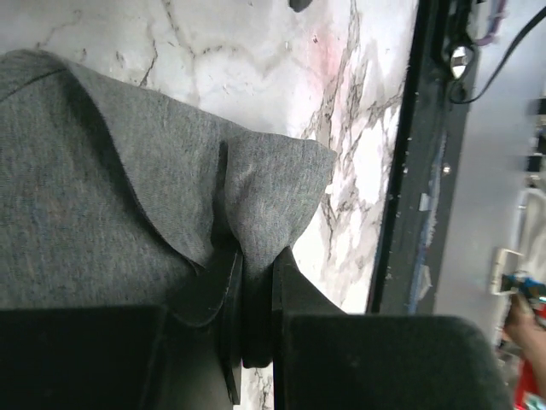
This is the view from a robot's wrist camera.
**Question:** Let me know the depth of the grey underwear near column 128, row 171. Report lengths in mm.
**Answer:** I'd say 102 millimeters.

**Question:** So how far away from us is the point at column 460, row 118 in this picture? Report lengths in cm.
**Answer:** Around 33.6 centimeters.

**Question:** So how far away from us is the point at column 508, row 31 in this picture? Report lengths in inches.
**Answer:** I'd say 16.3 inches.

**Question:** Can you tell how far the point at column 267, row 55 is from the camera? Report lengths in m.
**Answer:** 0.152 meters.

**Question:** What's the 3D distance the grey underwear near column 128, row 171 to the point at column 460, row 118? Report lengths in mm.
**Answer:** approx 340 millimeters

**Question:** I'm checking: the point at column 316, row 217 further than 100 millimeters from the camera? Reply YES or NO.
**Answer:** YES

